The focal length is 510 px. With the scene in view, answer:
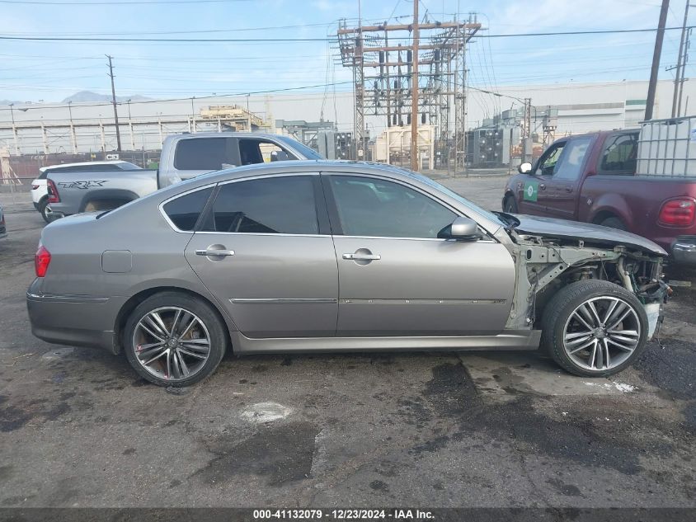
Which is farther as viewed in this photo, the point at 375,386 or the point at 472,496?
the point at 375,386

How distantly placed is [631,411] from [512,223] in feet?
5.69

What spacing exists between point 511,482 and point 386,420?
2.98 feet

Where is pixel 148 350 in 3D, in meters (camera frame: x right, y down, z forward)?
(-1.50, 0.68, 3.87)

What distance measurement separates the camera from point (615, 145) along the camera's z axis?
6.88m

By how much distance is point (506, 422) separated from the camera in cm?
334

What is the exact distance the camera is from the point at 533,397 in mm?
3687

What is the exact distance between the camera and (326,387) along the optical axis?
154 inches

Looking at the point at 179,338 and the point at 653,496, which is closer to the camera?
the point at 653,496

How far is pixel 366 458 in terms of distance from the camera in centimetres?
298

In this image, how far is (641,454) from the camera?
2980 millimetres

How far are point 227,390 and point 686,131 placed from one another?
5.84 m

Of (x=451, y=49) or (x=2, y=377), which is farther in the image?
(x=451, y=49)

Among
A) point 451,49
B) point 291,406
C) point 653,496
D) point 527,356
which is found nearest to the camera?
point 653,496

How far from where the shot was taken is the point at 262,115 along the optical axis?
74.6 metres

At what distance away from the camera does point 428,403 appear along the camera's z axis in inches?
142

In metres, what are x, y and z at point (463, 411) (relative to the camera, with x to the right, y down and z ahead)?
(0.78, 1.02, 3.50)

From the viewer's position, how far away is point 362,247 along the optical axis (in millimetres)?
3733

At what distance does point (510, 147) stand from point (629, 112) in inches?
1804

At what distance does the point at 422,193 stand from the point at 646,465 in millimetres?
2238

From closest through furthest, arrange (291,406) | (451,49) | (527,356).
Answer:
(291,406), (527,356), (451,49)

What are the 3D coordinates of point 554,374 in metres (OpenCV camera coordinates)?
(1.62, 0.89, 4.05)

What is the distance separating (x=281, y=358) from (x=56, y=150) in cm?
6807
